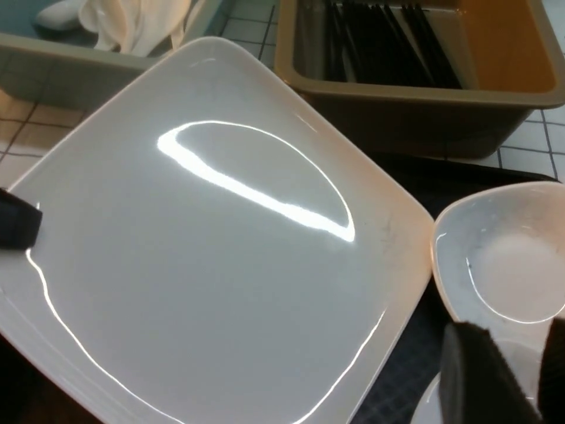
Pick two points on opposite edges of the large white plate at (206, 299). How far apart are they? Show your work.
True size ≈ 22.3 cm
Edge pixels: (64, 140), (359, 402)
Size in pixels = √((359 - 64)² + (402 - 140)²) = 395 px
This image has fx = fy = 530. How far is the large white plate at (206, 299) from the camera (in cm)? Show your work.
Distance = focal length · true size / size in pixels = 530 · 22.3 / 395 = 29.9 cm
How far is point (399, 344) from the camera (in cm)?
36.4
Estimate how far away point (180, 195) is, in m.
0.302
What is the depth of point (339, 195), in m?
0.349
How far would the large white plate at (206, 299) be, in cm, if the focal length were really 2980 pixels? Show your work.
Distance = focal length · true size / size in pixels = 2980 · 22.3 / 395 = 168.2 cm
